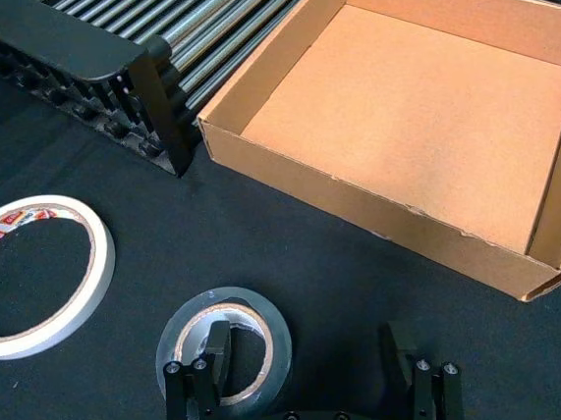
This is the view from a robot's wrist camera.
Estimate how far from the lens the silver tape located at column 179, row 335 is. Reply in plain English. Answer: 18.4 centimeters or so.
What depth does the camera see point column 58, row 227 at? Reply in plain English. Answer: Its depth is about 23.6 centimeters.
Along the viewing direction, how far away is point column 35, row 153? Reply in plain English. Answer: Looks like 27.0 centimeters.
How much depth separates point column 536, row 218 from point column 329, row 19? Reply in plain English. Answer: Close to 10.6 centimeters.
